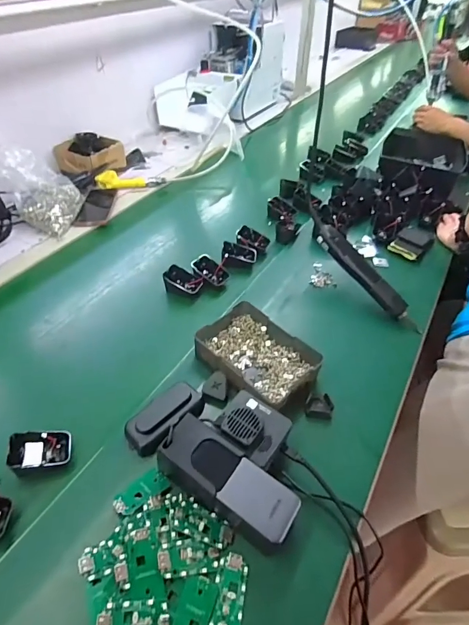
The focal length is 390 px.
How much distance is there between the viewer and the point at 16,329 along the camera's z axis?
82.3 cm

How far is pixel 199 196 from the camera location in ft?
3.614

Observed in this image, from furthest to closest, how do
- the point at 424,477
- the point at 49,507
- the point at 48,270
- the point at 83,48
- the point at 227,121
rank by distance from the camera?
the point at 83,48 → the point at 227,121 → the point at 48,270 → the point at 424,477 → the point at 49,507

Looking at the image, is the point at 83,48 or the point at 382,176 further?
the point at 83,48

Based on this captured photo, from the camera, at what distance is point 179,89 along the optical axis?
1.281 meters

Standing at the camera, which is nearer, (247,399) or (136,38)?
(247,399)

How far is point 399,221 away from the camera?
83.5 centimetres

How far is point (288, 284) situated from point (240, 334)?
0.593 ft

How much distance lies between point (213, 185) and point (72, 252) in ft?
1.559

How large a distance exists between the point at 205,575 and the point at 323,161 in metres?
0.981

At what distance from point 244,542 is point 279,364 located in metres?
0.234

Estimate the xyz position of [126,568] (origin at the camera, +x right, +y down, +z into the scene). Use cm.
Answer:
(-10.6, 25.0, 39.1)

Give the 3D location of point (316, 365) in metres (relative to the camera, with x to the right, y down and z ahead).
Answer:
(0.115, 0.074, 0.561)

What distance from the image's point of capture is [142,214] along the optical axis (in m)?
0.969

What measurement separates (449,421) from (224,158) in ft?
2.784

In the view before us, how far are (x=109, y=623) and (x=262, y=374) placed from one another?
32.4 centimetres

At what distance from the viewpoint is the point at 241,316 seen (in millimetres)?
635

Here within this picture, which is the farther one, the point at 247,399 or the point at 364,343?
the point at 364,343

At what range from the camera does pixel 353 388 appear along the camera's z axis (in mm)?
703

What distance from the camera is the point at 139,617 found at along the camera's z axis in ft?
1.217

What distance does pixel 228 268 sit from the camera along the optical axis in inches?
29.77

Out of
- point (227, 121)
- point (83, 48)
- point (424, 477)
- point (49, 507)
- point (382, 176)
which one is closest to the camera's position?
point (49, 507)

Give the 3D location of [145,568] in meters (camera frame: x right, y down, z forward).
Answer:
(-0.088, 0.250, 0.394)
